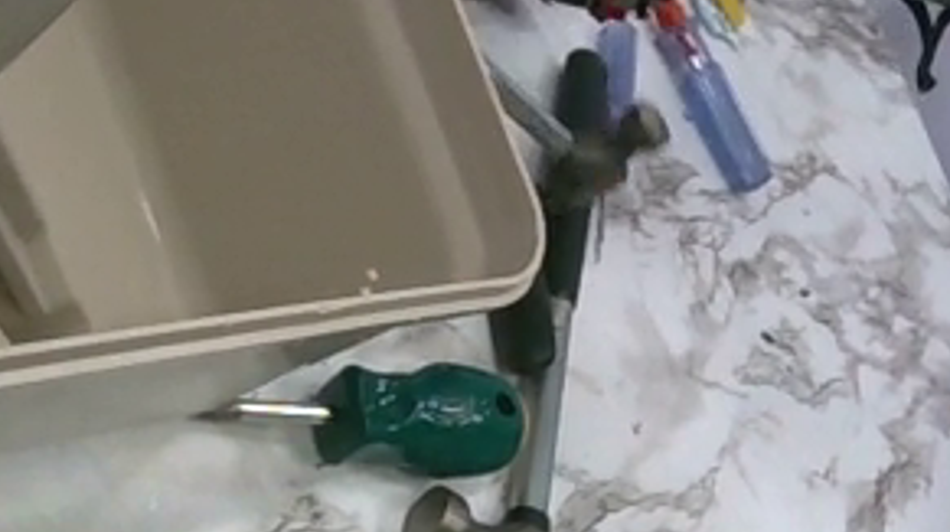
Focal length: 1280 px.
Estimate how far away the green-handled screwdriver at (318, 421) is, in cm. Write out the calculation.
Physical size ≈ 9.1 cm
Edges: (204, 421), (523, 421)
Apparent size = 523 − 204 = 319 px
Distance from the camera = focal length × physical size / apparent size = 1280 × 9.1 / 319 = 36.5 cm
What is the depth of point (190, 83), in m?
0.33
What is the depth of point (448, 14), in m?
0.28
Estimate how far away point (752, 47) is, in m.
0.66
